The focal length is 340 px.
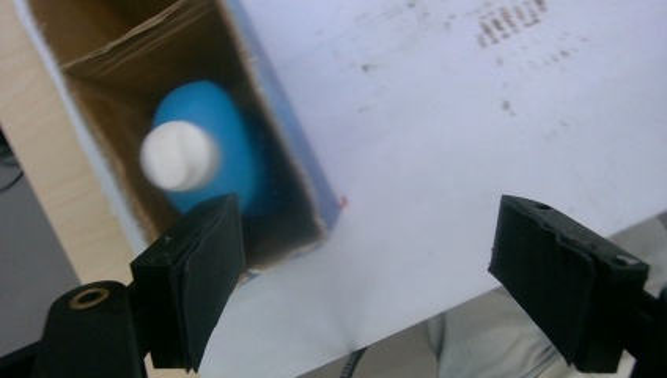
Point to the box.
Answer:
(287, 158)

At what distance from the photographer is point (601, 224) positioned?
33.9 cm

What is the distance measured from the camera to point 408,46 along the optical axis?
1.116ft

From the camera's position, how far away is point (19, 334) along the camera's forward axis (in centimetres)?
99.0

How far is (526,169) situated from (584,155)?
58 mm

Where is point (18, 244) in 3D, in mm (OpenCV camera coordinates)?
(-906, 163, 976)

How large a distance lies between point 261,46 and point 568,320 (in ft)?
1.14

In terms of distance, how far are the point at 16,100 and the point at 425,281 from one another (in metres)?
0.48

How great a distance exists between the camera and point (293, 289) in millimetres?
355

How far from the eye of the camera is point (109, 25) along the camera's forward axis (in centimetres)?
26.3

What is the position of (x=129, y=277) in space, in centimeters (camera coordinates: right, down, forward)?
(-22.3, 9.9, 37.3)

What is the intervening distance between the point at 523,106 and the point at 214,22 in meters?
0.29

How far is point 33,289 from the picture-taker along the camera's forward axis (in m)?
0.98

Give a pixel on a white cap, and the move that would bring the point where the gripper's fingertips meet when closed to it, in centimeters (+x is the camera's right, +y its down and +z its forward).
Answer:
[178,156], offset (-7.9, -2.1, 3.9)

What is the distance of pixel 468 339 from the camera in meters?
0.47

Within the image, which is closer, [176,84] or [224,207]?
[224,207]

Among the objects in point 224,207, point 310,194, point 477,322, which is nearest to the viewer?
point 224,207

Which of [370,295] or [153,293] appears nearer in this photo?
[153,293]

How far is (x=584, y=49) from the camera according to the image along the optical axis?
1.085 feet
